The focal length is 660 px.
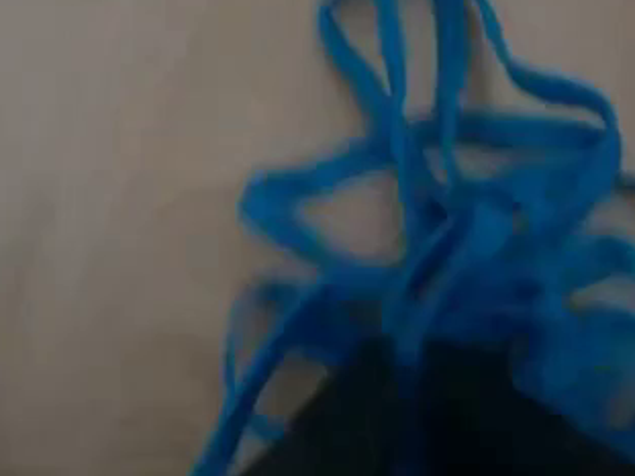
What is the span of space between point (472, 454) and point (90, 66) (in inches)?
4.44

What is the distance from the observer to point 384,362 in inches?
3.72

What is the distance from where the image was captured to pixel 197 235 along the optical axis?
135mm

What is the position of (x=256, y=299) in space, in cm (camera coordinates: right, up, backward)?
(-1.2, -1.2, -13.1)

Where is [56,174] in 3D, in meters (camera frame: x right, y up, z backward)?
(-0.054, 0.013, -0.141)

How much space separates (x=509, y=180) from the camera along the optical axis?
0.125 metres

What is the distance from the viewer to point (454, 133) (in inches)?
5.04

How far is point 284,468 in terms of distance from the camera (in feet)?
0.209

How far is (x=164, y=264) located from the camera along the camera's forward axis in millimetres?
135

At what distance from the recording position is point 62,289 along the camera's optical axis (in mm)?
137

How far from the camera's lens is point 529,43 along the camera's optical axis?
0.434ft

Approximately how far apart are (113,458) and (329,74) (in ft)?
0.288

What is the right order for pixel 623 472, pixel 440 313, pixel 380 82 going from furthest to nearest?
pixel 380 82 > pixel 440 313 > pixel 623 472

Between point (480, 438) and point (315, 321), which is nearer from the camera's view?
point (480, 438)

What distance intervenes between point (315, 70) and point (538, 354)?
71 millimetres

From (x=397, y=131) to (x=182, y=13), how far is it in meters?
0.054

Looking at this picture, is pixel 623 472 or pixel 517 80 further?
pixel 517 80
